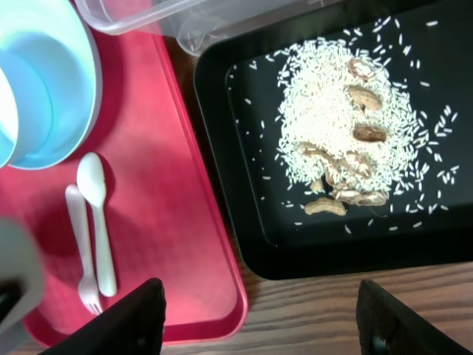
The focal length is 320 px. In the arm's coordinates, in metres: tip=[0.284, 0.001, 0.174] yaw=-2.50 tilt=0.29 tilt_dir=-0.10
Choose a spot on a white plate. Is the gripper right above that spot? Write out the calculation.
White plate: at (36, 28)
Where the gripper would land: (307, 170)
Error right in the image ≈ -0.252 m
Error up in the image ≈ 0.120 m
Image right, in the arm's axes = (cos(yaw), sin(yaw)) = (cos(-2.50), sin(-2.50)) = (-0.801, -0.598)
Image up, in the arm's axes = (-sin(yaw), cos(yaw)) = (0.598, -0.801)
Move = error right * image right + error up * image up = -0.252 * (-0.801, -0.598) + 0.120 * (0.598, -0.801) = (0.274, 0.055) m
Target = tip + move = (0.284, 0.001) + (0.274, 0.055) = (0.558, 0.056) m
Length of the move = sqrt(0.274^2 + 0.055^2) = 0.279 m
Lined up (within 0.02 m)? 0.279 >= 0.02, so no
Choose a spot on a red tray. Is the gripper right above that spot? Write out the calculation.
Red tray: at (169, 245)
Where the gripper would land: (307, 170)
Error right in the image ≈ -0.133 m
Error up in the image ≈ -0.084 m
Image right, in the arm's axes = (cos(yaw), sin(yaw)) = (cos(-2.50), sin(-2.50)) = (-0.801, -0.598)
Image up, in the arm's axes = (-sin(yaw), cos(yaw)) = (0.598, -0.801)
Move = error right * image right + error up * image up = -0.133 * (-0.801, -0.598) + (-0.084) * (0.598, -0.801) = (0.056, 0.147) m
Target = tip + move = (0.284, 0.001) + (0.056, 0.147) = (0.340, 0.148) m
Length of the move = sqrt(0.056^2 + 0.147^2) = 0.157 m
Lined up (within 0.02 m)? 0.157 >= 0.02, so no
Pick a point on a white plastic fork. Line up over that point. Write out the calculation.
White plastic fork: at (76, 202)
Where the gripper would land: (307, 170)
Error right in the image ≈ -0.235 m
Error up in the image ≈ -0.047 m
Image right, in the arm's axes = (cos(yaw), sin(yaw)) = (cos(-2.50), sin(-2.50)) = (-0.801, -0.598)
Image up, in the arm's axes = (-sin(yaw), cos(yaw)) = (0.598, -0.801)
Move = error right * image right + error up * image up = -0.235 * (-0.801, -0.598) + (-0.047) * (0.598, -0.801) = (0.160, 0.178) m
Target = tip + move = (0.284, 0.001) + (0.160, 0.178) = (0.444, 0.179) m
Length of the move = sqrt(0.160^2 + 0.178^2) = 0.239 m
Already lined up (within 0.02 m)? 0.239 >= 0.02, so no
